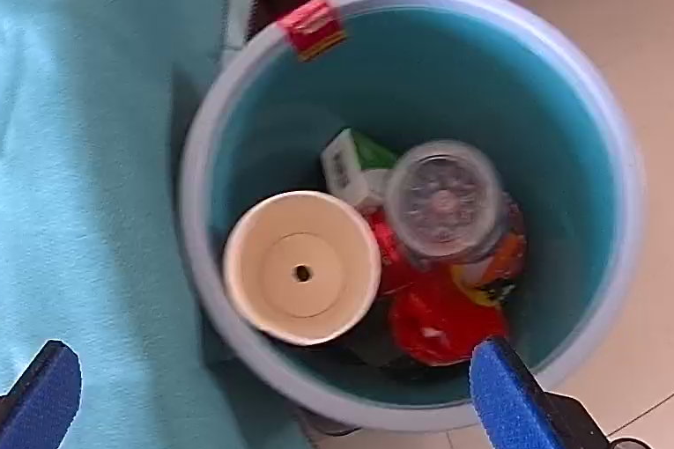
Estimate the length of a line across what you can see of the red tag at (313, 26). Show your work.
Real size: about 3.0 cm
Edges: (290, 41), (337, 13)
Size in the image = sqrt((337 - 290)^2 + (41 - 13)^2) = 55 px
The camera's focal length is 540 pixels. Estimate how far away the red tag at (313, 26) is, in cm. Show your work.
Distance = focal length * real size / size in the image = 540 * 3.0 / 55 = 29.5 cm
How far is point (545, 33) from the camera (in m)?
0.250
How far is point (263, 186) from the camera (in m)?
0.360
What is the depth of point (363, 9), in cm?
28.3
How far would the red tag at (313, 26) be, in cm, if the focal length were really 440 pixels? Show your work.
Distance = focal length * real size / size in the image = 440 * 3.0 / 55 = 24.0 cm
